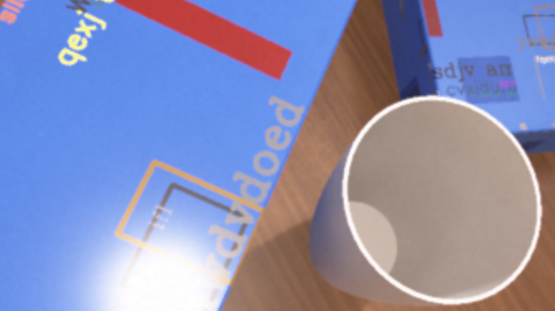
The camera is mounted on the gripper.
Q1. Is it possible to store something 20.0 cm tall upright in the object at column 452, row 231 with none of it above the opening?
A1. no

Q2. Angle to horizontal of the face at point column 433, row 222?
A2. 81 deg

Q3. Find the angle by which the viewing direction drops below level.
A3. 70 deg

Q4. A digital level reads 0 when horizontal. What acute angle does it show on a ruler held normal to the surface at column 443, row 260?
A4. 8 deg

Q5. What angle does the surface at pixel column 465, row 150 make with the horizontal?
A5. 87 deg

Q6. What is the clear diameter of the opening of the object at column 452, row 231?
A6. 6.2 cm

